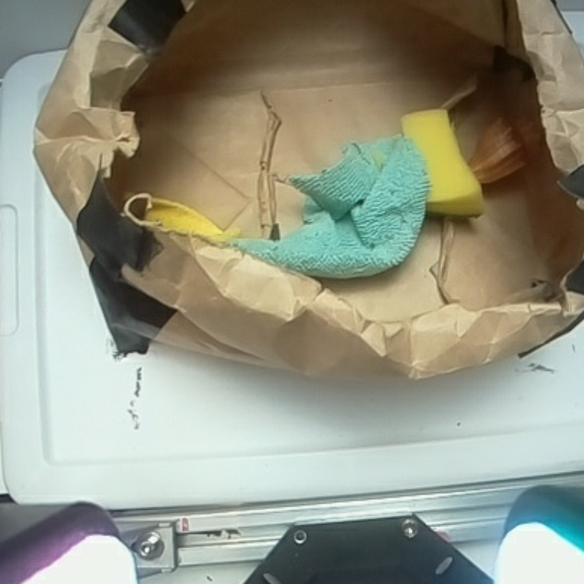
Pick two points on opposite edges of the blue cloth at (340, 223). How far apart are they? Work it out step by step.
Physical span ≈ 6.4 cm
Endpoints: (313, 174), (370, 275)
Apparent span = √((370 − 313)² + (275 − 174)²) = 116 px
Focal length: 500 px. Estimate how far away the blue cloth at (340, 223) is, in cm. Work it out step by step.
Distance = focal length × physical span ÷ apparent span = 500 × 6.4 ÷ 116 = 27.6 cm
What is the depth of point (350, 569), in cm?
24.4
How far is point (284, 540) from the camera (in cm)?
27.2
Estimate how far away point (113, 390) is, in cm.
29.5
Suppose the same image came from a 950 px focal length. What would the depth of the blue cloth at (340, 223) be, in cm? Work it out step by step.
Distance = focal length × physical span ÷ apparent span = 950 × 6.4 ÷ 116 = 52.4 cm
